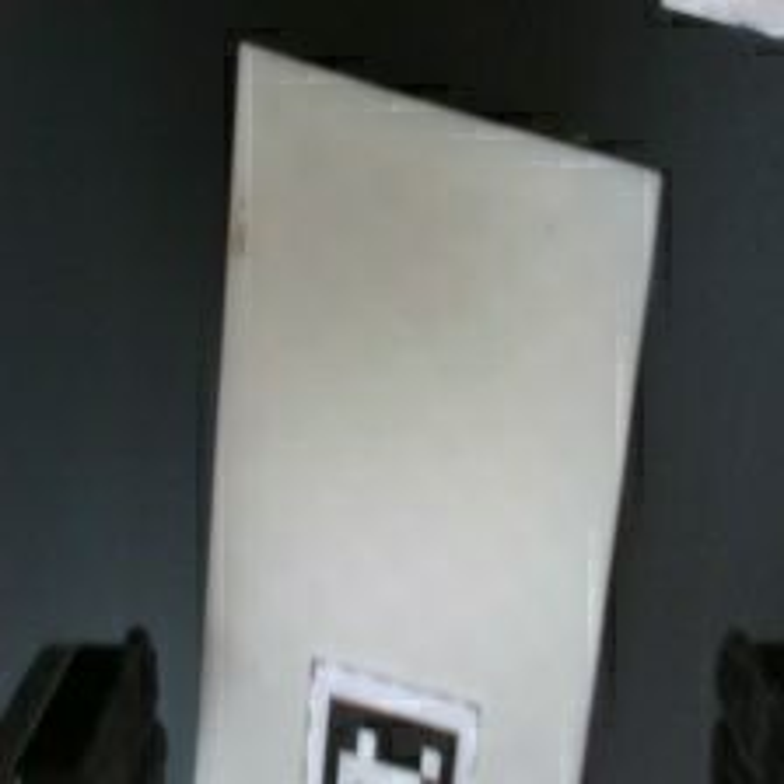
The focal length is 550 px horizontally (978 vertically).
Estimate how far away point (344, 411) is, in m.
0.08
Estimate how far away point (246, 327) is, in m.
0.08
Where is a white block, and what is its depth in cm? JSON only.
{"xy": [435, 316], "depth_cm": 8.1}
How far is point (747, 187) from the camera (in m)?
0.11
